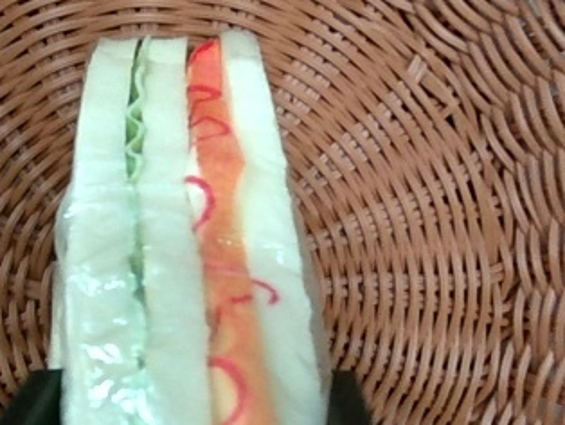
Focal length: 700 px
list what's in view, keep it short wrapped sandwich, woven basket, dark gripper tips
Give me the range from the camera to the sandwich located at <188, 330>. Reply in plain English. Somewhere near 13.6 centimeters.
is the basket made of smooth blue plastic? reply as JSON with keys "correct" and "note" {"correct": false, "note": "the basket is brown and woven, not smooth blue plastic"}
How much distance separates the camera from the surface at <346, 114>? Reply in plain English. Estimated at 22.0 centimeters.
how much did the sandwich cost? can't tell from the photo
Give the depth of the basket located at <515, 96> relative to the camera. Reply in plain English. 20.9 centimeters or so.
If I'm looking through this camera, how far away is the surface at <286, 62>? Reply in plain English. 21.5 centimeters or so.
